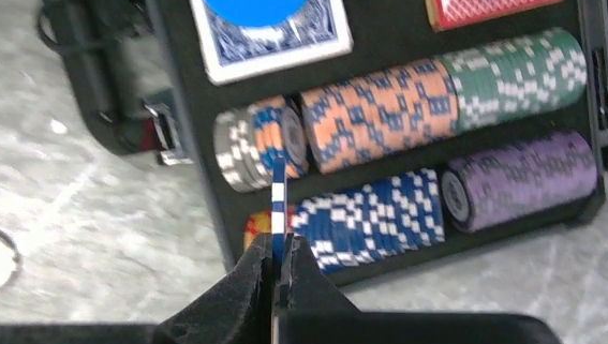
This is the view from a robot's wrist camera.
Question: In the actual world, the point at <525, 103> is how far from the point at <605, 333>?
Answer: roughly 21.6 centimeters

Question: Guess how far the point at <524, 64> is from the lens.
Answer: roughly 21.9 centimeters

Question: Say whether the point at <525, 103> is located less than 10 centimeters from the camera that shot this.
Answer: no

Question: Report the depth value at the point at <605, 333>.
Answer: roughly 33.2 centimeters

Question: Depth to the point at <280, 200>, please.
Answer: roughly 13.3 centimeters

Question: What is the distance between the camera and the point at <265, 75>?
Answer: roughly 21.7 centimeters

